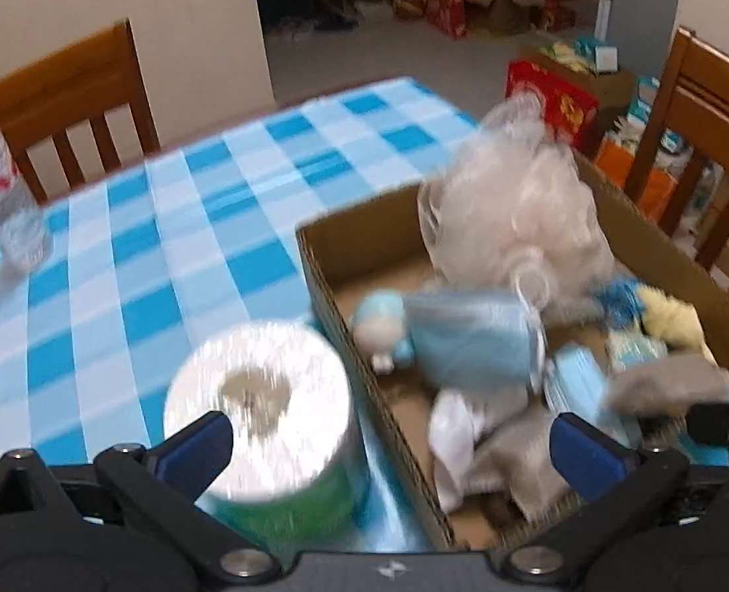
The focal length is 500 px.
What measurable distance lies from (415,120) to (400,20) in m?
3.037

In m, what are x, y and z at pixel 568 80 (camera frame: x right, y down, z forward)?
(0.740, -0.797, 1.587)

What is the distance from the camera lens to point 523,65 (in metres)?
1.698

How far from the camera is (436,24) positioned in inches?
115.58

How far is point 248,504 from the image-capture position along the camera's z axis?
0.207 metres

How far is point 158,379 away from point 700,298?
0.423m

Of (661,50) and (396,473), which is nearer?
(396,473)

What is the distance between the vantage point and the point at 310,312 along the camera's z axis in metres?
0.402

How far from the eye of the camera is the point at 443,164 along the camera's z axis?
0.527 metres

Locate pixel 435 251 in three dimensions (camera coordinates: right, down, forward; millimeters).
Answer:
(46, -29, 317)

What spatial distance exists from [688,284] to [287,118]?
1.693ft

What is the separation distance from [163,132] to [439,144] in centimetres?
181.0

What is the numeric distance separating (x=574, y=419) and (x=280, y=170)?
0.473m

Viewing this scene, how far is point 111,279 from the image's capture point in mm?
449

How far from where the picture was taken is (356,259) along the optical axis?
15.42 inches

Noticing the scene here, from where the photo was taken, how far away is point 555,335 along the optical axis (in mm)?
346

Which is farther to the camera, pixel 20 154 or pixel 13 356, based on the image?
pixel 20 154

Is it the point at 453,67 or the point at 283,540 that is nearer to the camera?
the point at 283,540

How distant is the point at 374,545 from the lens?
274 millimetres

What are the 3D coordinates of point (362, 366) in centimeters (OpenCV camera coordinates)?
(-0.1, 3.9, 27.4)

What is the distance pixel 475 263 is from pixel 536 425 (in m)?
0.105

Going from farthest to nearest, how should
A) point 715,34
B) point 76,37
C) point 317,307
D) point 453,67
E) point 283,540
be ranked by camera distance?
1. point 453,67
2. point 76,37
3. point 715,34
4. point 317,307
5. point 283,540

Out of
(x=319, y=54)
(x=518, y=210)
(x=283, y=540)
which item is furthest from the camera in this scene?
(x=319, y=54)
